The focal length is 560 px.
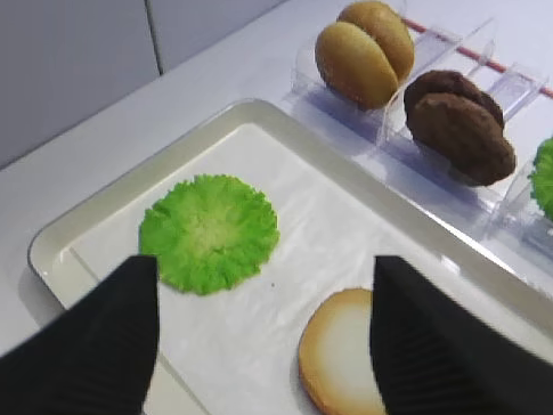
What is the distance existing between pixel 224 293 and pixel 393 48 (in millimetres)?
271

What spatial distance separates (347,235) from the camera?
0.462 m

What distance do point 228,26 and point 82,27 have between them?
0.185 meters

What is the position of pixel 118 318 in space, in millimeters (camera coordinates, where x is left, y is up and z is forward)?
(26, -18, 92)

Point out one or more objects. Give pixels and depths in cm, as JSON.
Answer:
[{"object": "tray", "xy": [51, 251], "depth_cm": 45.9}]

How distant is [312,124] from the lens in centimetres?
54.5

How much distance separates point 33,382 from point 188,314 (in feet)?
1.196

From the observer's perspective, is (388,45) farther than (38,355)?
Yes

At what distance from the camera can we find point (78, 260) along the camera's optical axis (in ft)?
1.510

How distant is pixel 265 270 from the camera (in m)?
0.447

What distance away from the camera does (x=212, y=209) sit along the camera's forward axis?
1.577 ft

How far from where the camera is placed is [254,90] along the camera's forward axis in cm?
57.5

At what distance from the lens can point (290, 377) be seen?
0.399m

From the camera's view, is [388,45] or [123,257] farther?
[388,45]

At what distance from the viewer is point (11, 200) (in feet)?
1.649

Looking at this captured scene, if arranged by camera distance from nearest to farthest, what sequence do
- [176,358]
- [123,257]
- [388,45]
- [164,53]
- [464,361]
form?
[464,361]
[176,358]
[123,257]
[388,45]
[164,53]

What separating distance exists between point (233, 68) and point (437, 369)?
0.545m

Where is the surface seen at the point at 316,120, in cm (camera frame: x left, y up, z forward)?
(-4.0, 8.6, 54.8)
